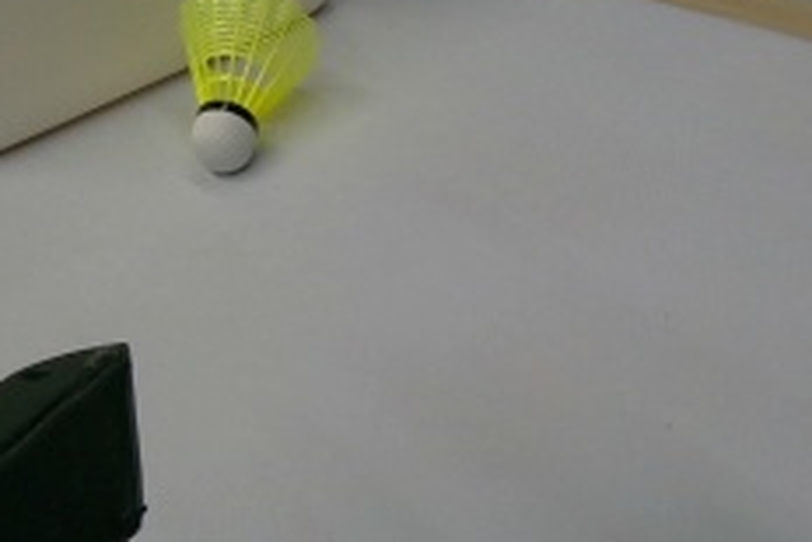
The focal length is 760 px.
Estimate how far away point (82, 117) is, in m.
0.38
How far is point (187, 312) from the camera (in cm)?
26.8
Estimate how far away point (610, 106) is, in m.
0.34
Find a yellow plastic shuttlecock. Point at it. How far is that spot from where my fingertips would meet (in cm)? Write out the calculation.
Where the fingertips would meet: at (493, 355), depth ≈ 11.2 cm
Yellow plastic shuttlecock: at (250, 40), depth ≈ 33.1 cm
Forward = object depth - fingertip depth = 33.1 - 11.2 = 21.9 cm
Right of the fingertips ≈ -8.9 cm
Down from the fingertips ≈ -12.5 cm
Straight-line distance = √(forward² + right² + down²) = √(21.9² + (-8.9)² + (-12.5)²) = 26.7 cm
